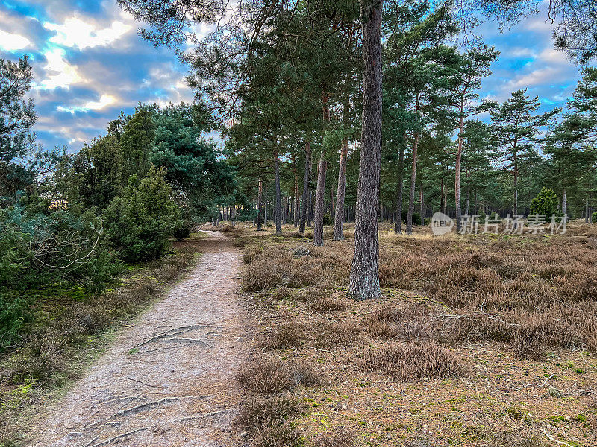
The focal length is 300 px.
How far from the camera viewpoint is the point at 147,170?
1491 centimetres

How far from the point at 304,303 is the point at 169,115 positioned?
16.2 meters

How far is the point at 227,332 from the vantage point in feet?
17.2

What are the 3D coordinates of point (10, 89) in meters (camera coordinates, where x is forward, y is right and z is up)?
(15.28, -14.69, 6.84)

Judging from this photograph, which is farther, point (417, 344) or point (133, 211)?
point (133, 211)

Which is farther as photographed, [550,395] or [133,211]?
[133,211]

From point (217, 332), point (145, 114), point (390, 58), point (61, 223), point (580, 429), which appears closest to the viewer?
point (580, 429)

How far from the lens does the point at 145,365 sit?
403 cm

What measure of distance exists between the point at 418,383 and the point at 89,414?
11.2 feet

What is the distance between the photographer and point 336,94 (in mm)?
9719

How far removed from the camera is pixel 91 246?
6297 mm

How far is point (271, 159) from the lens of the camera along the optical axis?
24.4 metres

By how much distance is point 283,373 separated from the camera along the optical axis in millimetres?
3383

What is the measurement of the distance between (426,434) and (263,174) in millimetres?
27297

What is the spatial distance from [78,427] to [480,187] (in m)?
40.8

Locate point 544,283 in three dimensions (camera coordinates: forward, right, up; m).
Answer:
(6.87, 5.64, -1.38)

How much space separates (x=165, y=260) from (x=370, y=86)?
28.7 ft

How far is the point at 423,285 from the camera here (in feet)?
24.1

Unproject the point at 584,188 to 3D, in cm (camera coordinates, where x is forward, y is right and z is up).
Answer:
(3522, 3367, 417)

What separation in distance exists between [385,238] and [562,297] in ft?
44.9

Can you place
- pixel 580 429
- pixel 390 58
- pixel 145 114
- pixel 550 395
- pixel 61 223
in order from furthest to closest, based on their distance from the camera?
1. pixel 145 114
2. pixel 390 58
3. pixel 61 223
4. pixel 550 395
5. pixel 580 429

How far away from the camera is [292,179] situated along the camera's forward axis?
121 feet

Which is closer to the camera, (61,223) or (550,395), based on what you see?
(550,395)
